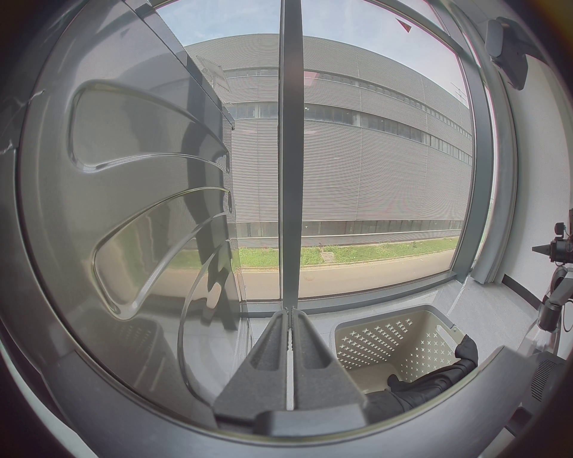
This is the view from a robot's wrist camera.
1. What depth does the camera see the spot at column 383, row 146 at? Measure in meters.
0.593 m
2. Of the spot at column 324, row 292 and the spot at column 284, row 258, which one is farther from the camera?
The spot at column 324, row 292
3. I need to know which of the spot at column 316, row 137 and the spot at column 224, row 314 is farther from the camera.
The spot at column 316, row 137
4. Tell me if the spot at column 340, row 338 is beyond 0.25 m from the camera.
Yep
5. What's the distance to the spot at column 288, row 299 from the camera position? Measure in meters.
0.617 m
